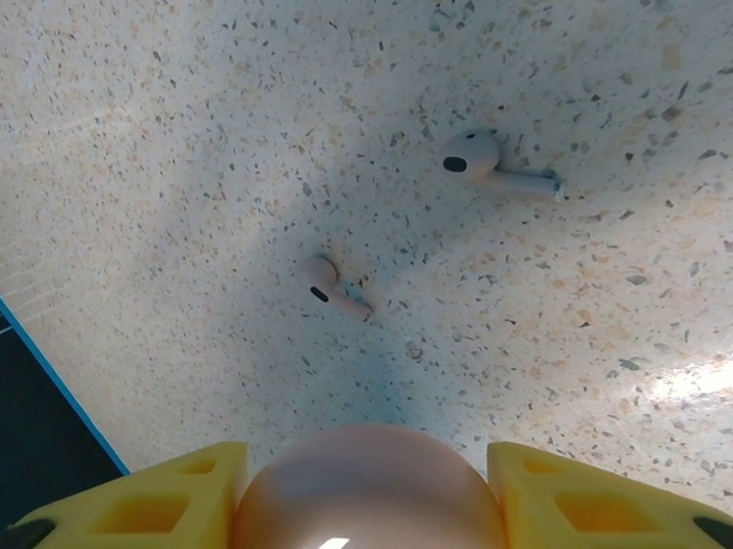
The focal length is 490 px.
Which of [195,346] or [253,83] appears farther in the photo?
[195,346]

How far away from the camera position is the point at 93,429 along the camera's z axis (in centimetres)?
55.8

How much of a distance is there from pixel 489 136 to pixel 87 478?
60.8 cm

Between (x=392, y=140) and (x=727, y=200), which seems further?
(x=392, y=140)

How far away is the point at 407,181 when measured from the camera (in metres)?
0.151

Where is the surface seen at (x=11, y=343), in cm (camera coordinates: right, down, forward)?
(-41.0, 8.0, 55.0)

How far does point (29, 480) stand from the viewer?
512 millimetres

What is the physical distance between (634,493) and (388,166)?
111 millimetres

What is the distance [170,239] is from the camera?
247mm

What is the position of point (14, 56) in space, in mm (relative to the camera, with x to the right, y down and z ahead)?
(-188, -117, 259)

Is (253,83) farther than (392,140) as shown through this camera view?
Yes

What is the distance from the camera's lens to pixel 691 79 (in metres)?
0.101

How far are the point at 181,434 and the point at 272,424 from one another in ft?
0.431

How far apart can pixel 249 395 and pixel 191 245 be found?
0.299 feet

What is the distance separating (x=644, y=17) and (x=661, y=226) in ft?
0.150

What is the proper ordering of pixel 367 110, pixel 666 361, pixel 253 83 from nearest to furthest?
pixel 666 361, pixel 367 110, pixel 253 83

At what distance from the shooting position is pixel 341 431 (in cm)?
8.5

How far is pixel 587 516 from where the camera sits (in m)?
0.070

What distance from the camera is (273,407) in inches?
10.32

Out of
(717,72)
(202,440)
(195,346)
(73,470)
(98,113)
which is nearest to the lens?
(717,72)

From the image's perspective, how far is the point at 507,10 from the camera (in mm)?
115

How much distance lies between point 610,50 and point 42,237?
1.242 ft

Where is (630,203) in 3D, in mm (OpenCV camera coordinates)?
(64, -17, 118)
